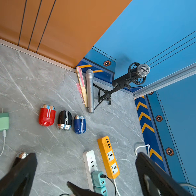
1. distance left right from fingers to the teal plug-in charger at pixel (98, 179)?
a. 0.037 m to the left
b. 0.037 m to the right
b.
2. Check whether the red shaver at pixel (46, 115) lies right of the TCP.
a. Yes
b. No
b.
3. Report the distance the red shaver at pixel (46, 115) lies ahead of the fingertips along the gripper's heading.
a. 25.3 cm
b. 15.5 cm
a.
